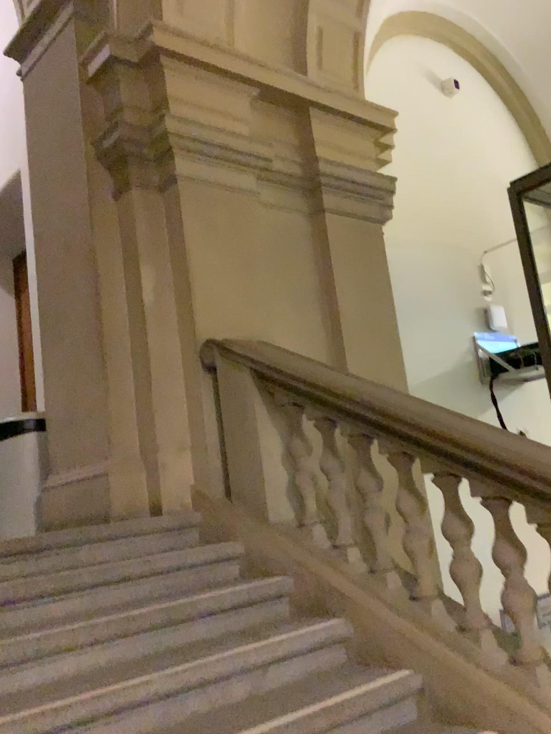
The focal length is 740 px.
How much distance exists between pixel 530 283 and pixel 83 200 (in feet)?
8.88

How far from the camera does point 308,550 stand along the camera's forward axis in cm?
311

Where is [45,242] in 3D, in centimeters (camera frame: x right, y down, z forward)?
(-134, -73, 432)

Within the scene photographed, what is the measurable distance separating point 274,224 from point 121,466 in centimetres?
169

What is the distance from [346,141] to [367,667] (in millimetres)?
3259

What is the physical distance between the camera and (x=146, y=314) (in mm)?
3797

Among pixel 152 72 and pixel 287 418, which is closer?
pixel 287 418

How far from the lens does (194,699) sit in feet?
7.73

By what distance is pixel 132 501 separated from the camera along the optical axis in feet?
12.0

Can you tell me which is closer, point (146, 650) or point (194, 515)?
point (146, 650)

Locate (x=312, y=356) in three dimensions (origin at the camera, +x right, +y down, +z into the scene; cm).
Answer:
(22, -7, 448)

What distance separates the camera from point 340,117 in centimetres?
470

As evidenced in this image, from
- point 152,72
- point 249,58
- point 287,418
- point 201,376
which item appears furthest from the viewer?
point 249,58

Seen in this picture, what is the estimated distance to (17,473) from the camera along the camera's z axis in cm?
434

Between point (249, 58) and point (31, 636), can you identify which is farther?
point (249, 58)

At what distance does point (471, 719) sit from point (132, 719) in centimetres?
108

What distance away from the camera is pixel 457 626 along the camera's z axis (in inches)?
104

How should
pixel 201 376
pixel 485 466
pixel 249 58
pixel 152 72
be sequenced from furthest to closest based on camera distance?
pixel 249 58
pixel 152 72
pixel 201 376
pixel 485 466

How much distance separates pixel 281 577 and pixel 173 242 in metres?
1.80

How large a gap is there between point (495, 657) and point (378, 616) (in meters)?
0.43

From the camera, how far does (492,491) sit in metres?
2.51

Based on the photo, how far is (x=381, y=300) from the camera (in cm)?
466

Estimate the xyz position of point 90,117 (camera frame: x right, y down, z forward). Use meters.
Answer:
(-1.02, -1.38, 4.04)
